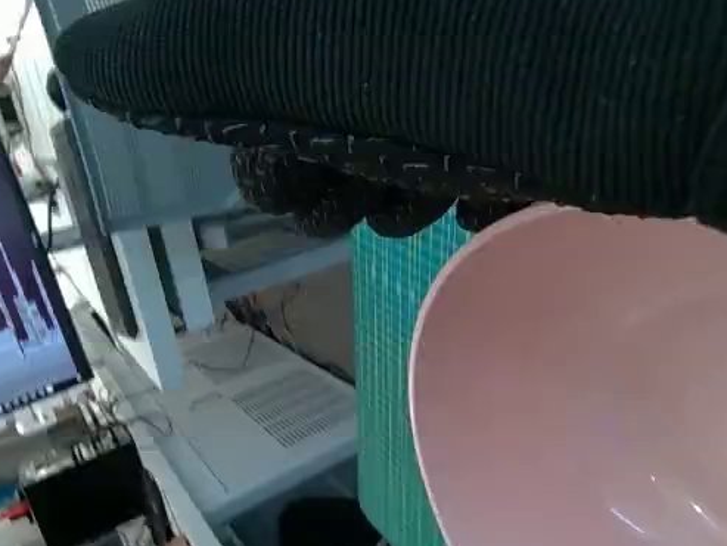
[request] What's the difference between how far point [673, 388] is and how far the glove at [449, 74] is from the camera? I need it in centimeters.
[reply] Roughly 12.3cm
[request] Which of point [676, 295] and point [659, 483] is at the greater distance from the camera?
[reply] Point [659, 483]
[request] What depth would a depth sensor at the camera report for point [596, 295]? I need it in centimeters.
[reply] Roughly 17.1cm
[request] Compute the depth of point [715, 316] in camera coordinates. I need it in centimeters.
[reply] Roughly 16.5cm
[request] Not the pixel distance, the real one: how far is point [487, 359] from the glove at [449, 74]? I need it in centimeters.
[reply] Roughly 13.6cm
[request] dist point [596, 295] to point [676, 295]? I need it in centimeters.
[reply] Roughly 2.0cm
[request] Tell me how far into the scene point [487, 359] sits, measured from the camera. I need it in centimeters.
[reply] Roughly 18.6cm
